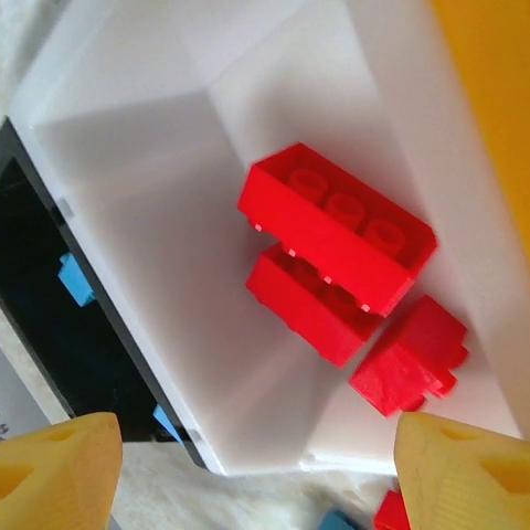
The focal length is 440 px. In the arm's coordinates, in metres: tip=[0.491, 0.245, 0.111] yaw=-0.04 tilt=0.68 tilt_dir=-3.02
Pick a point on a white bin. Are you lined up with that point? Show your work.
White bin: pixel (157, 145)
Going straight down, the gripper lands at: (374, 307)
Gap right in the picture ≈ -0.089 m
Gap up in the picture ≈ 0.034 m
Picture right, in the arm's axes = (cos(yaw), sin(yaw)) = (cos(-0.04), sin(-0.04)) = (0.999, -0.040)
Picture up, in the arm's axes = (-sin(yaw), cos(yaw)) = (0.040, 0.999)
Move = gap right × picture right + gap up × picture up = -0.089 × (0.999, -0.040) + 0.034 × (0.040, 0.999) = (-0.088, 0.038) m
New position = tip + move = (0.491, 0.245) + (-0.088, 0.038) = (0.403, 0.283) m
Distance to move = √((-0.088)² + 0.038²) = 0.096 m
Lined up (within 0.02 m)? 0.096 ≥ 0.02, so no
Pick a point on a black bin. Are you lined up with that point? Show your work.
Black bin: pixel (46, 299)
Going straight down, the gripper lands at: (374, 307)
Gap right in the picture ≈ -0.173 m
Gap up in the picture ≈ -0.059 m
Picture right, in the arm's axes = (cos(yaw), sin(yaw)) = (cos(-0.04), sin(-0.04)) = (0.999, -0.040)
Picture up, in the arm's axes = (-sin(yaw), cos(yaw)) = (0.040, 0.999)
Move = gap right × picture right + gap up × picture up = -0.173 × (0.999, -0.040) + (-0.059) × (0.040, 0.999) = (-0.175, -0.052) m
New position = tip + move = (0.491, 0.245) + (-0.175, -0.052) = (0.316, 0.193) m
Distance to move = √((-0.175)² + (-0.052)²) = 0.183 m
Lined up (within 0.02 m)? 0.183 ≥ 0.02, so no
